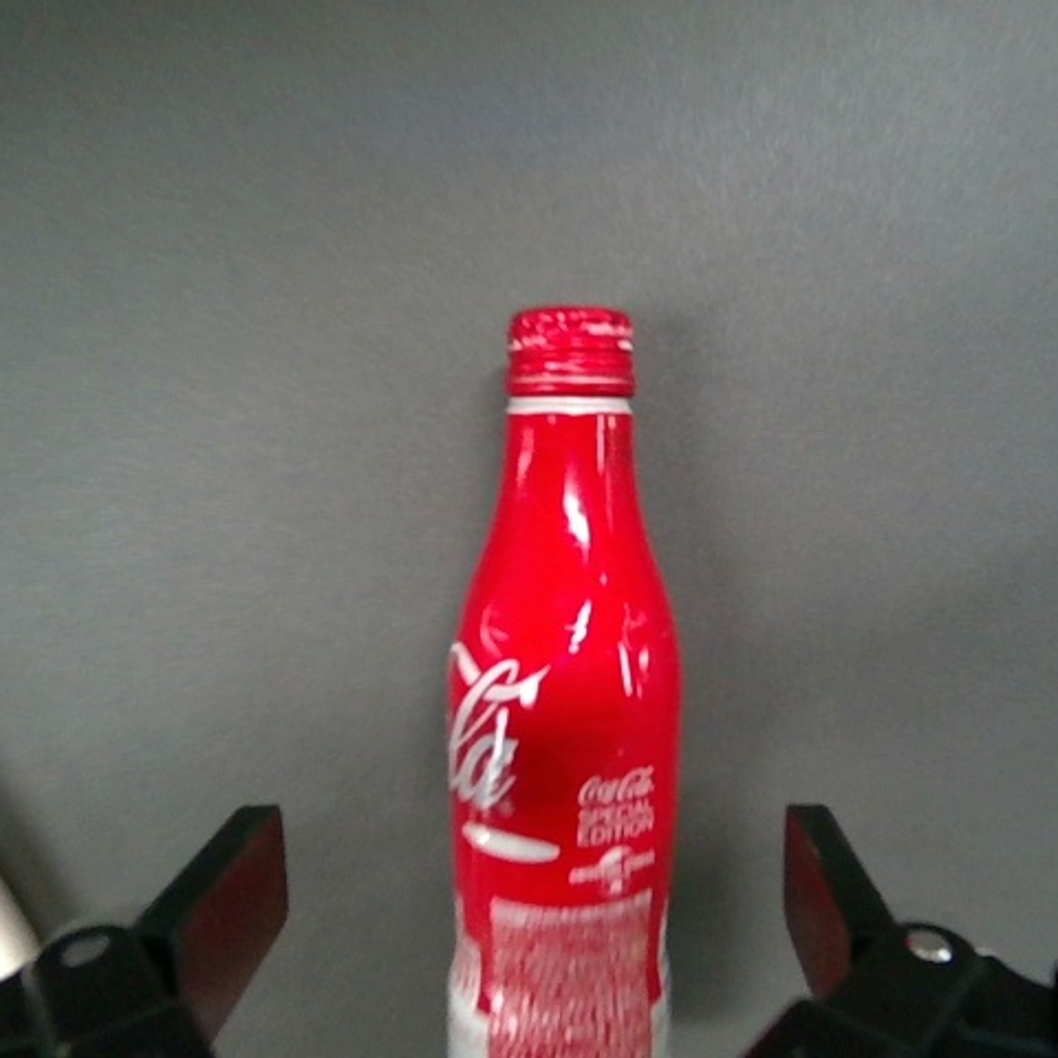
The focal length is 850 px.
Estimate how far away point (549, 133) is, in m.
0.207
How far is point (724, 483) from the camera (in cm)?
21.2
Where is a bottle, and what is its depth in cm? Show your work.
Location: (565, 671)
Endpoints: (450, 682), (679, 682)
Span in the image = 679 − 450 = 229 px
Actual span ≈ 4.7 cm
Distance from the camera = focal length × actual span / span in the image = 850 × 4.7 / 229 = 17.4 cm
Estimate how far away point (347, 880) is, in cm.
21.8
